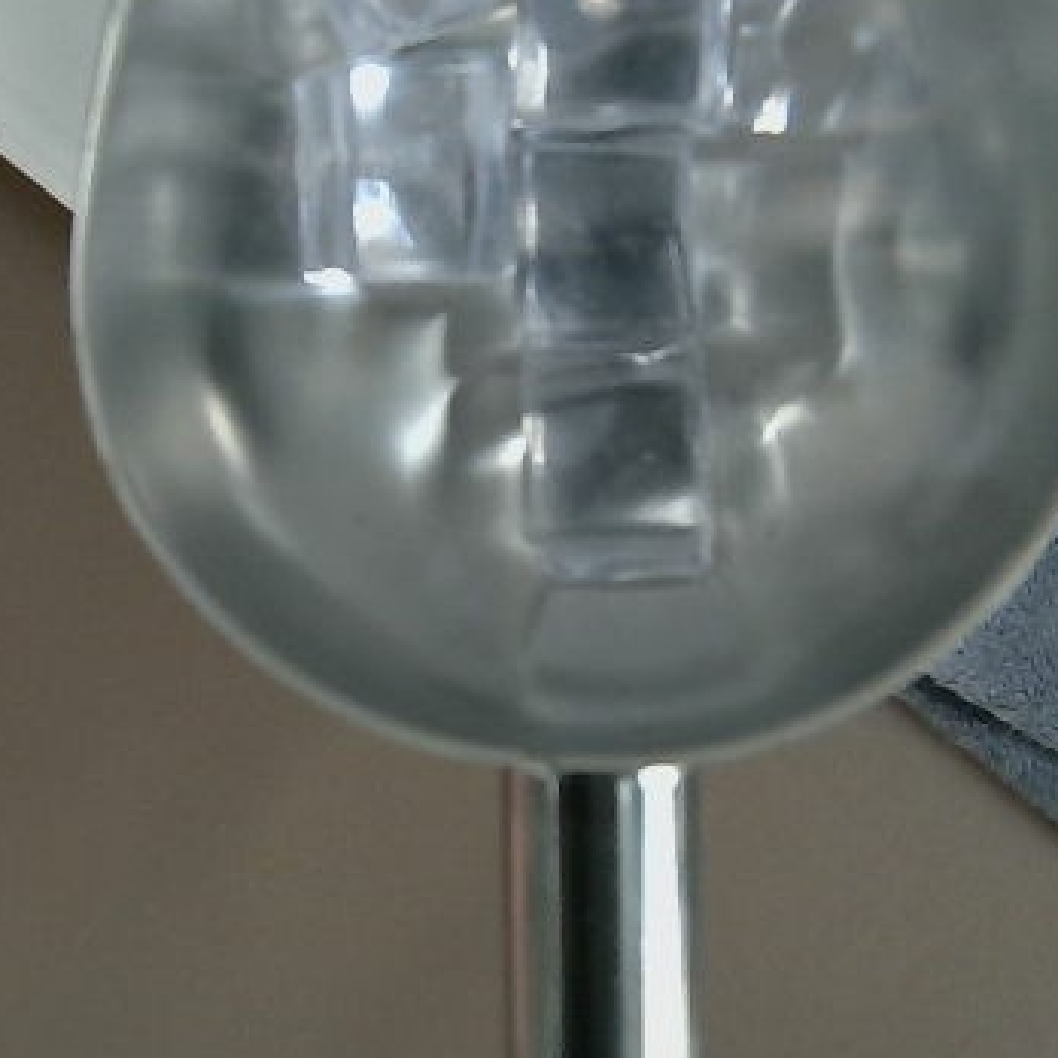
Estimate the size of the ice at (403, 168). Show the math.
True size ≈ 2.2 cm
Endpoints: (397, 55), (409, 279)
Size in pixels = √((409 - 397)² + (279 - 55)²) = 224 px
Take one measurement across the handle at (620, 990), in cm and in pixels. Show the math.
True size ≈ 1.3 cm
Endpoints: (511, 992), (690, 989)
Size in pixels = √((690 - 511)² + (992 - 989)²) = 179 px
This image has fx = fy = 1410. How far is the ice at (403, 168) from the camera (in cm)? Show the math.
Distance = focal length · true size / size in pixels = 1410 · 2.2 / 224 = 13.8 cm
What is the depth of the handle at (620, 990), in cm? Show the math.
Distance = focal length · true size / size in pixels = 1410 · 1.3 / 179 = 10.2 cm
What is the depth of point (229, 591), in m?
0.130
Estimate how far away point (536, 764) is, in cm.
9.8
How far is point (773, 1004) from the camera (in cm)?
28.0
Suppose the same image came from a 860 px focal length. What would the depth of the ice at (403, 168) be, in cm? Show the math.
Distance = focal length · true size / size in pixels = 860 · 2.2 / 224 = 8.4 cm
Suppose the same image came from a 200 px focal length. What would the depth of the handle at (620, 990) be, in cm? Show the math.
Distance = focal length · true size / size in pixels = 200 · 1.3 / 179 = 1.5 cm
